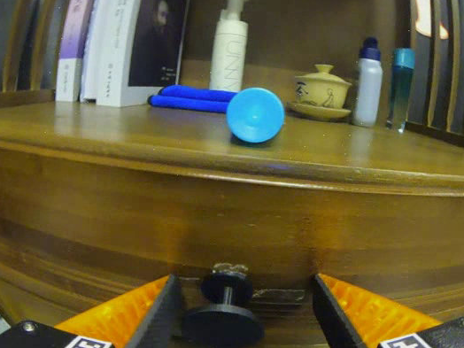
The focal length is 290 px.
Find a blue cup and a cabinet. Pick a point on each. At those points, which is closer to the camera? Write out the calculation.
Blue cup: at (255, 113), depth: about 14.9 cm
Cabinet: at (239, 216), depth: about 12.8 cm
Compare the depths: 12.8 < 14.9
Answer: cabinet
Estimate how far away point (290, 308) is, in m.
0.141
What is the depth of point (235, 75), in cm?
36.0
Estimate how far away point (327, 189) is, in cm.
12.3
